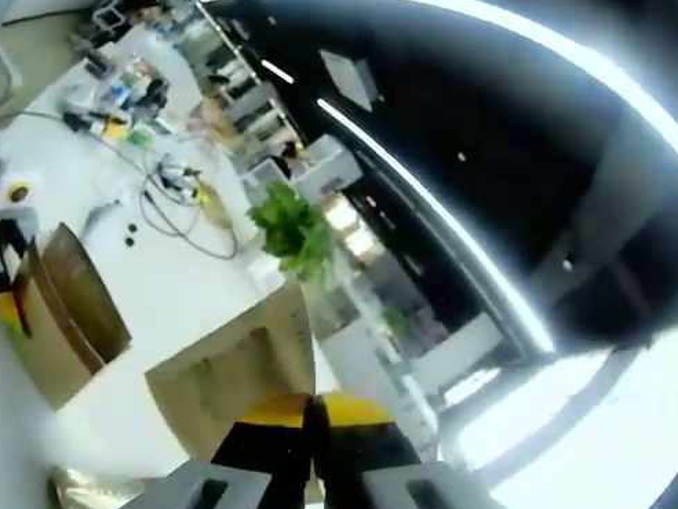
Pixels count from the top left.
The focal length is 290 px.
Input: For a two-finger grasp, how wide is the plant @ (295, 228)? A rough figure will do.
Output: 200 mm
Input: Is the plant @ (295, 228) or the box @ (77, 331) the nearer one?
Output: the box
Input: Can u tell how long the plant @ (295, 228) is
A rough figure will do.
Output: 300 mm
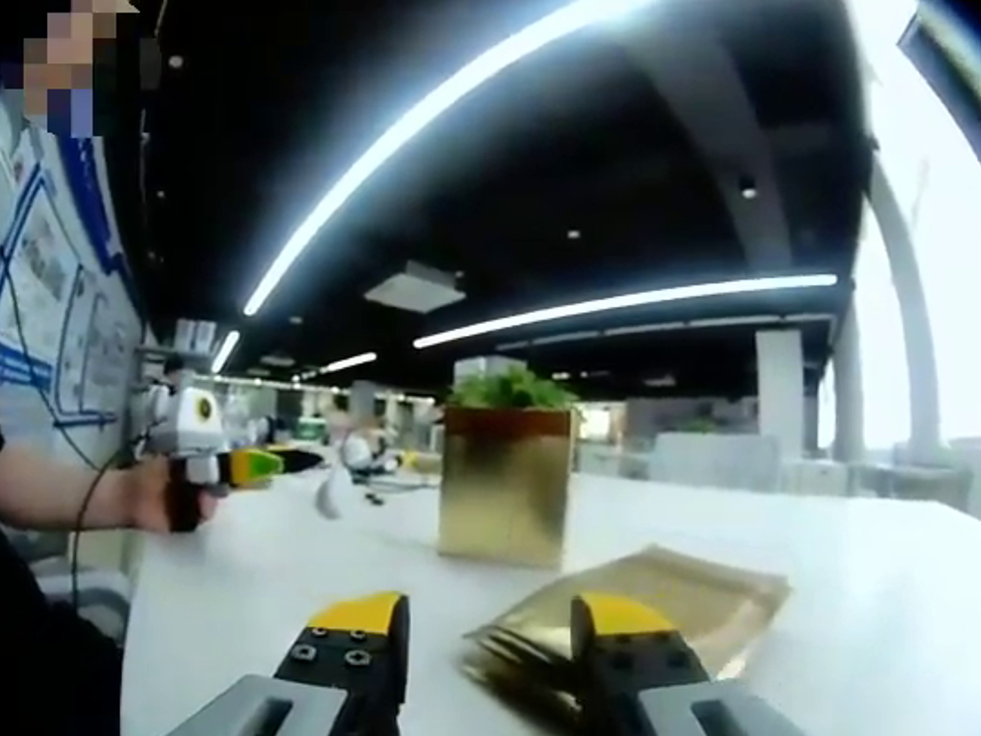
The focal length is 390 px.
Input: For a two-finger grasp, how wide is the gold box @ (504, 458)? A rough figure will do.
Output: 117 mm
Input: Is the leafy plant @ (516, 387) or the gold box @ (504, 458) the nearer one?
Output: the gold box
